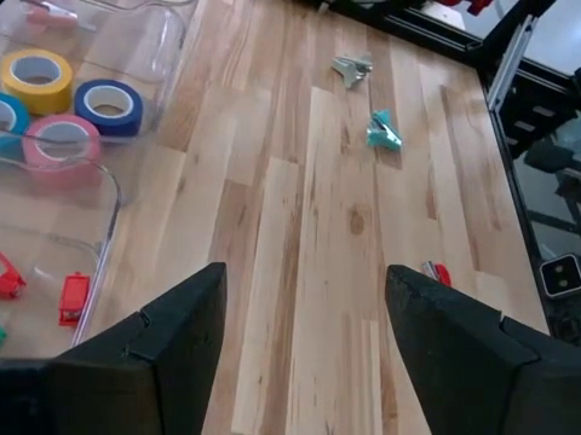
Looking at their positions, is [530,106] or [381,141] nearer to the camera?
[381,141]

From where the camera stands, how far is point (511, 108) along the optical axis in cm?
82.1

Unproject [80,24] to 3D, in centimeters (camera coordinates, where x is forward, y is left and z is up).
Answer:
(44.6, 24.6, 22.6)

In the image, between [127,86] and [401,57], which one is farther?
[401,57]

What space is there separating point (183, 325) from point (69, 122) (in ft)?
1.14

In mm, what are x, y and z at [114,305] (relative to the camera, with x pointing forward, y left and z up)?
(313, 144, -72)

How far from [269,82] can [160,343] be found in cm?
49.5

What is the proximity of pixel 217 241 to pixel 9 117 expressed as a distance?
0.700ft

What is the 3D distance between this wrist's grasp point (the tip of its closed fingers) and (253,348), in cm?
24.9

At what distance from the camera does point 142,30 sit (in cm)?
47.9

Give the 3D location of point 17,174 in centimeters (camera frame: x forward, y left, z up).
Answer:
(33.6, 24.3, 3.8)

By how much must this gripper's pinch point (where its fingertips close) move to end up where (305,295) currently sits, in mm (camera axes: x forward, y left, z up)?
(271, -9, -56)

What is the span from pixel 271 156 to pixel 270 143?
0.02 metres

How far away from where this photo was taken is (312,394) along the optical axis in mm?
336

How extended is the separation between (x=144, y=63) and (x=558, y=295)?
0.56 m

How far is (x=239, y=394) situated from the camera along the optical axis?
31.5 cm

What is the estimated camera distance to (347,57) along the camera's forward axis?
0.59m

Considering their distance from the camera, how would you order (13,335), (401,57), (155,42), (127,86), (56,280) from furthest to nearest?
(401,57) → (155,42) → (127,86) → (56,280) → (13,335)

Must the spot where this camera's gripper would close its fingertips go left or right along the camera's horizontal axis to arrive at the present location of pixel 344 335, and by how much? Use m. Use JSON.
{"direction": "right", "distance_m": 0.046}

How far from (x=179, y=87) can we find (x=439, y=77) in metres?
0.46

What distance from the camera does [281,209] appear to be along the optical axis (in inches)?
16.56

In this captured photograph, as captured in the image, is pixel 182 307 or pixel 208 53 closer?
pixel 182 307

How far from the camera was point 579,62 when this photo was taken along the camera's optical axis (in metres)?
0.88

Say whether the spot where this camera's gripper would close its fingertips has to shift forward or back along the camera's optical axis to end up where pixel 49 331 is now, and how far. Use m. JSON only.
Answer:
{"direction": "forward", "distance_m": 0.177}

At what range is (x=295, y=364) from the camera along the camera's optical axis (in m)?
0.34

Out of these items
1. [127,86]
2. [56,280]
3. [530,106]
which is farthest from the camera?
[530,106]

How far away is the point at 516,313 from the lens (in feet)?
1.54
